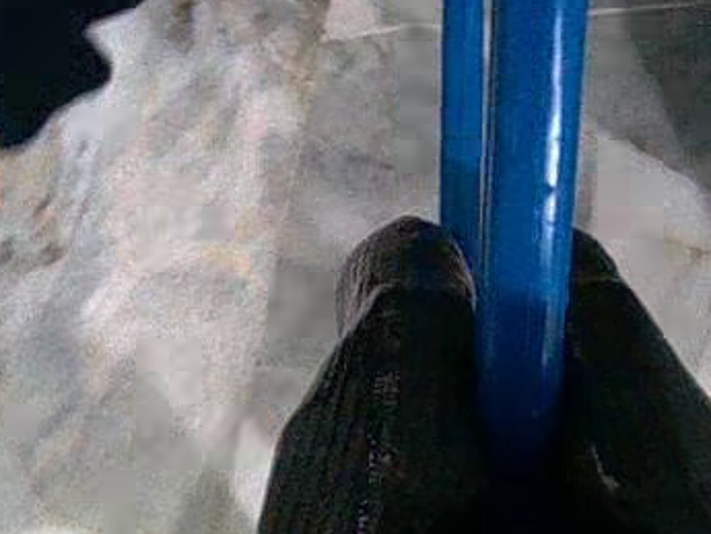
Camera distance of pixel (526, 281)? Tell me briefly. The distance from the camera to pixel (526, 281) is 60 millimetres.
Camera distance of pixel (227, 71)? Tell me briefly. The distance from the camera to pixel (227, 71) is 884 millimetres.
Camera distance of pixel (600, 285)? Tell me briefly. The distance from the camera to pixel (600, 285) is 76 millimetres.
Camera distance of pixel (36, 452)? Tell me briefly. The distance from the camera to pixel (36, 452) is 768 millimetres.
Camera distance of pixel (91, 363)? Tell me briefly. The distance from the camera to pixel (91, 363) is 790 millimetres.
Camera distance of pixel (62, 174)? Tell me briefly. The distance from the camera to pixel (62, 174) is 858 millimetres.
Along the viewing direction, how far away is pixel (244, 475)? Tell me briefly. The picture puts pixel (244, 475) at a depth of 750 millimetres.
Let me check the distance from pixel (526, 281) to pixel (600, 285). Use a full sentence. The vector from pixel (526, 281) to pixel (600, 285) has a length of 18 millimetres.
